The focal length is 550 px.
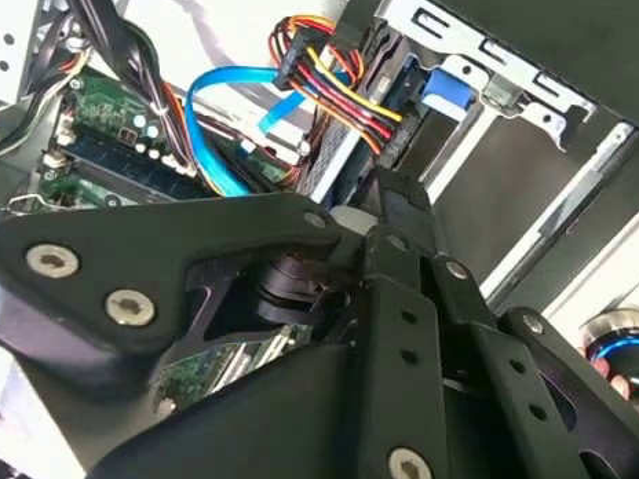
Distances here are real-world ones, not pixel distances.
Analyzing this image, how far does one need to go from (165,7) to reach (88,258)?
12.04 inches

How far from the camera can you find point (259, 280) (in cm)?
10.8

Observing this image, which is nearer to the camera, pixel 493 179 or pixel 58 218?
pixel 58 218

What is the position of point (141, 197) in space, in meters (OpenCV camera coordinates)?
(-0.119, -0.028, 0.373)

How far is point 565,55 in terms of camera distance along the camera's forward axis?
6.63 inches

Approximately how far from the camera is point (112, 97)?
0.355 metres

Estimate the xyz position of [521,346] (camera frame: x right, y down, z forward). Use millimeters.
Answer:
(37, 20, 99)

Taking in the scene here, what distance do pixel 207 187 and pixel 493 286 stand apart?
0.701 feet

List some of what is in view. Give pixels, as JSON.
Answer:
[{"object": "blue cable", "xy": [232, 75]}]

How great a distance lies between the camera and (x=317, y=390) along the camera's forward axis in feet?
0.254

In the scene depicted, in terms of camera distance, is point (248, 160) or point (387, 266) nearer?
point (387, 266)

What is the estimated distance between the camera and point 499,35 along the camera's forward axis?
166 mm

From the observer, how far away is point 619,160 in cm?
19.0

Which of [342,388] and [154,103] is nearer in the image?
[342,388]

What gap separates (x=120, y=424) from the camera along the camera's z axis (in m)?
0.068

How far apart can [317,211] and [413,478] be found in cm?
6.6

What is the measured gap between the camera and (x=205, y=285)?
95 mm

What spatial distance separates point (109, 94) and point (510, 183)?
25.3 centimetres
